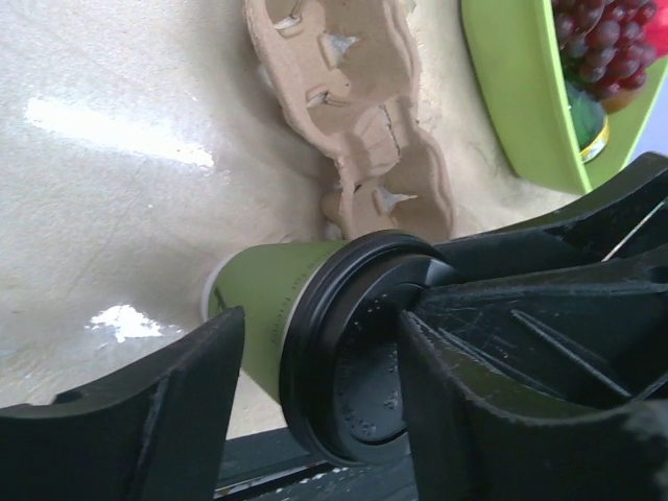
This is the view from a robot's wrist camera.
**Question:** Does the camera see the spot at (x=622, y=111) from a shorter distance than the spot at (x=328, y=341)?
Options: No | Yes
**Answer:** No

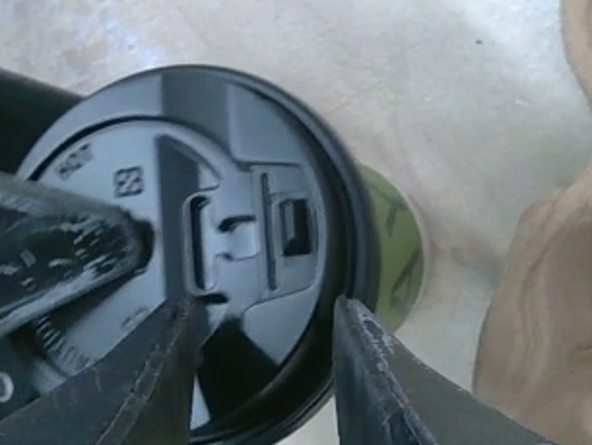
**Question:** Does the camera see the spot at (x=525, y=430) from a shorter distance than the spot at (x=270, y=294)?
Options: No | Yes
**Answer:** Yes

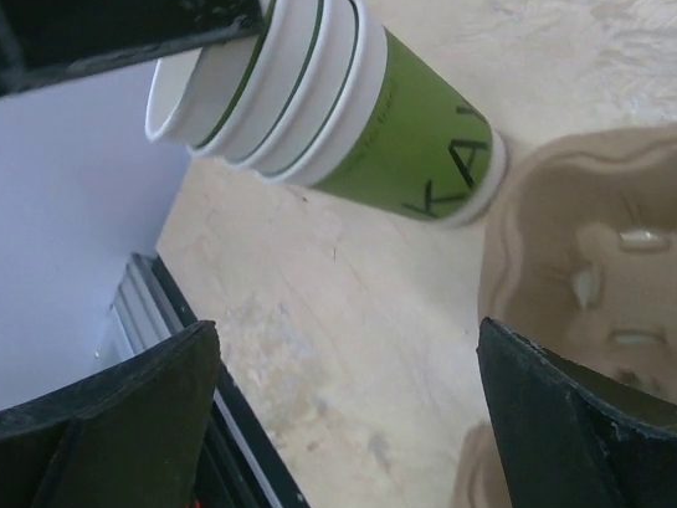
**Question:** Does the camera see the spot at (x=384, y=376) from a shorter distance than the spot at (x=244, y=35)?
Options: No | Yes
**Answer:** No

